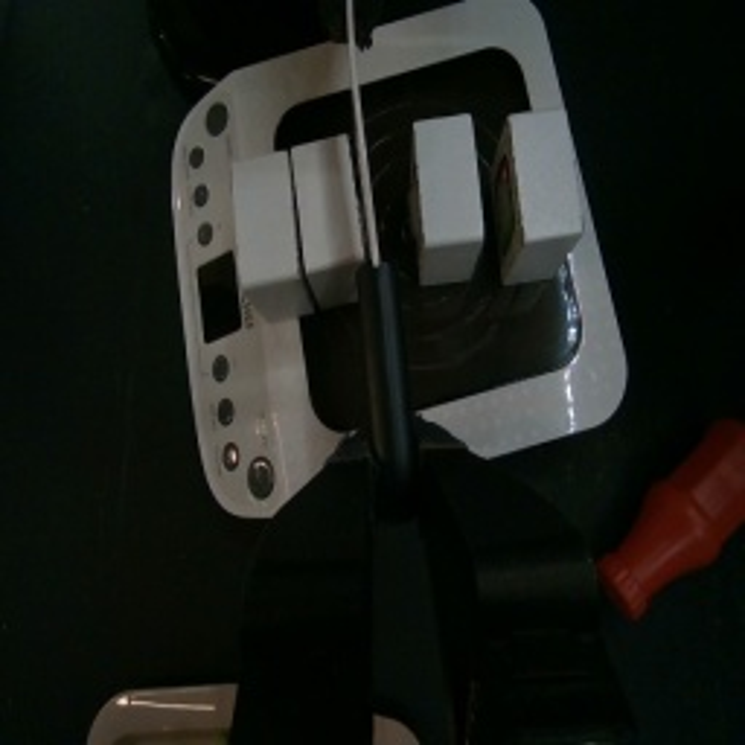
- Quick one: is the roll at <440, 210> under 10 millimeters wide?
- No.
